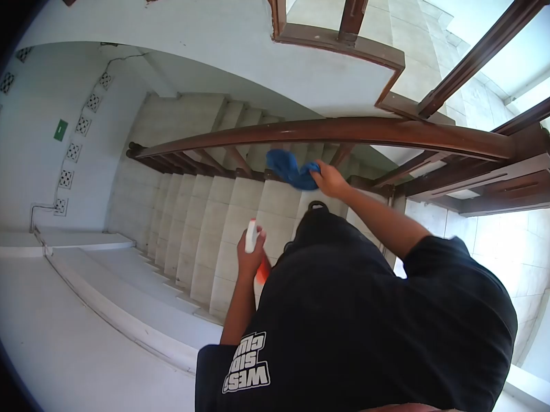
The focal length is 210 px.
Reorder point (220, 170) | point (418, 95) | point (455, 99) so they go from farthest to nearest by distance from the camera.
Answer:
point (220, 170), point (455, 99), point (418, 95)

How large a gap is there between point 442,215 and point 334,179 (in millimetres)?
964

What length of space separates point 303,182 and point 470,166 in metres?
0.698

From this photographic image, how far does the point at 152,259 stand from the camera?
8.478 feet

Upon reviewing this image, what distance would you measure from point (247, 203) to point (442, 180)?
1407 millimetres

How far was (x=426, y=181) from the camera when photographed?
83.2 cm

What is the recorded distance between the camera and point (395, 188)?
3.786 feet

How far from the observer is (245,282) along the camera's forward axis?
51.9cm

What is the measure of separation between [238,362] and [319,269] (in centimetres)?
20.2

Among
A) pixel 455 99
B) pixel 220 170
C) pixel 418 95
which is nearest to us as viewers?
pixel 418 95

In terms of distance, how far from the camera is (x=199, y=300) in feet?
6.000

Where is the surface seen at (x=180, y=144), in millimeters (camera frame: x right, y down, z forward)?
(-788, -503, 1568)

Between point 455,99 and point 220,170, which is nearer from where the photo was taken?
point 455,99

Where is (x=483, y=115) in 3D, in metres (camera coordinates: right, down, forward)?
(1.787, -0.824, 1.015)

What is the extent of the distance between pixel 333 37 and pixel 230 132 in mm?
799

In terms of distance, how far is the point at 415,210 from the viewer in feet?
3.341

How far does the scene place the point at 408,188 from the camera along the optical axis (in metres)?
0.976

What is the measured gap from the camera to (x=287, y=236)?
4.938ft

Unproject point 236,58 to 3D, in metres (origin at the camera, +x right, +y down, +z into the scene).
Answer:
(-0.120, -0.416, 0.485)

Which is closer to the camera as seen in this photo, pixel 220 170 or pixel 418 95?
pixel 418 95

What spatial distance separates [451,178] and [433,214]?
378mm

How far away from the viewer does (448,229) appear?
96.9cm
